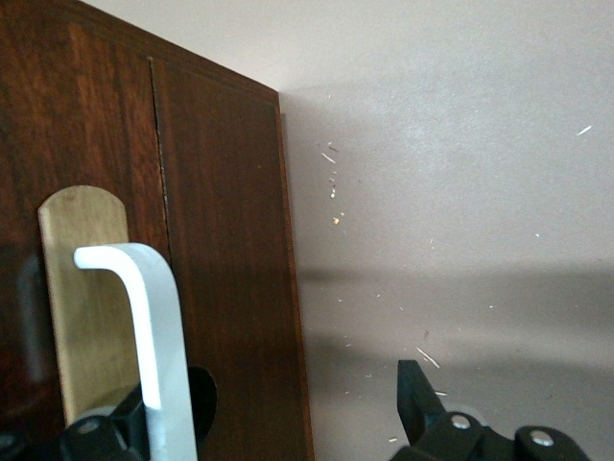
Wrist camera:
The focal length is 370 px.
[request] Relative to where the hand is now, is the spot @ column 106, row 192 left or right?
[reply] left
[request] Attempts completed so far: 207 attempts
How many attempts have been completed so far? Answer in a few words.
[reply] 207 attempts
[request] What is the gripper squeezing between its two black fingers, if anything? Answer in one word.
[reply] Nothing
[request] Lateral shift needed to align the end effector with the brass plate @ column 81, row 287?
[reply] 0.067m left
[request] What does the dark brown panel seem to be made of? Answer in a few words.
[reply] Dark wood
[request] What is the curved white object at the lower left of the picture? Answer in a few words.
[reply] A lever handle
